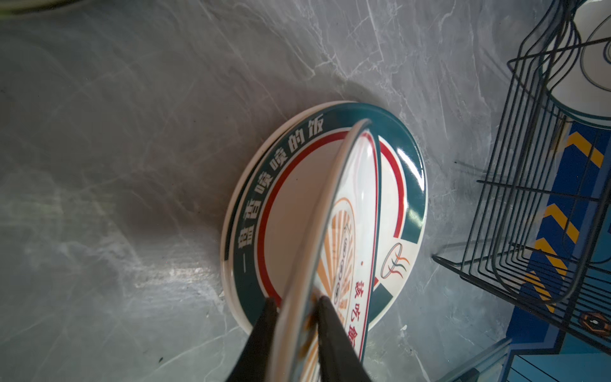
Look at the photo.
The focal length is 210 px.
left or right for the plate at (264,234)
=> The plate at (264,234)? left.
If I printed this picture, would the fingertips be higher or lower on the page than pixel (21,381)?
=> The fingertips are higher in the picture.
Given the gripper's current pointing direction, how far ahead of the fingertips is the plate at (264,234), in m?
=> I'd say 0.045 meters.
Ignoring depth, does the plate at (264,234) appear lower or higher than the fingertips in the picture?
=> In the picture, the plate at (264,234) appears higher than the fingertips.
